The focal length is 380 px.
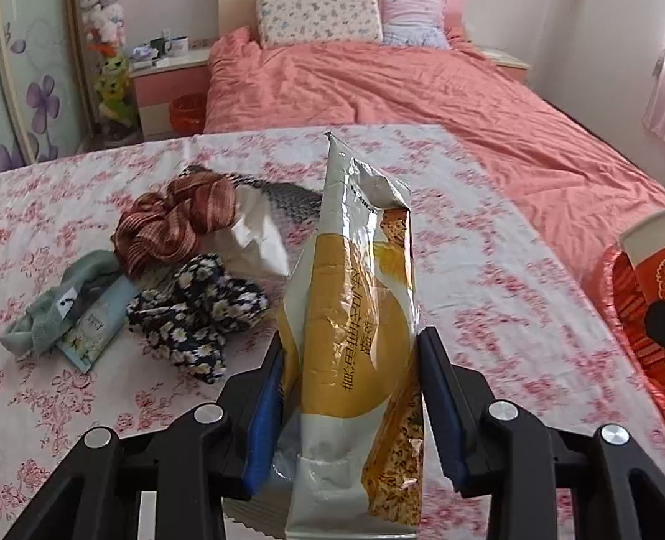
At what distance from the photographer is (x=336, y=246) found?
0.113 m

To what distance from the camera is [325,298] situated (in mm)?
105

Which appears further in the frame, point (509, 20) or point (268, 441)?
point (509, 20)

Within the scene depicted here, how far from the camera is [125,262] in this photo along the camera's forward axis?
0.785 feet

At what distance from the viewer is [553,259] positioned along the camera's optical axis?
0.307 m

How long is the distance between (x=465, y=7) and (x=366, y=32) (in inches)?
35.94

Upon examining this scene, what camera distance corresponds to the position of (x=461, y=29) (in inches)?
77.98

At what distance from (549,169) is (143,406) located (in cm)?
113.6

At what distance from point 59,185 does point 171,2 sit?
76.62 inches

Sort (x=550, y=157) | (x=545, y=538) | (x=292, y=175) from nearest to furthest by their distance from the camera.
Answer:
(x=545, y=538) → (x=292, y=175) → (x=550, y=157)

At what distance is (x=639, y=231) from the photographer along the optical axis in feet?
0.443

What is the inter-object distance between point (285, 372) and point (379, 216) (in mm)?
62

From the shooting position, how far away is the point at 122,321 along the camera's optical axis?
0.763 feet

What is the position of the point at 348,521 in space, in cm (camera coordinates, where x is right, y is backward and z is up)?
(0.3, -7.7, -6.0)

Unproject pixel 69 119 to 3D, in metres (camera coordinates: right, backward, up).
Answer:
(-1.461, -1.621, 0.784)

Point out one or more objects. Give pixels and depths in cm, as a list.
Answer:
- pale green cloth (48,319): 20.1 cm
- small packet (94,331): 22.0 cm
- brown striped scrunchie (172,223): 23.8 cm
- dark floral scrunchie (197,319): 20.8 cm
- pink bed (421,107): 120.2 cm

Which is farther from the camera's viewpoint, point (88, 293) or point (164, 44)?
point (164, 44)

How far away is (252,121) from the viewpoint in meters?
1.061
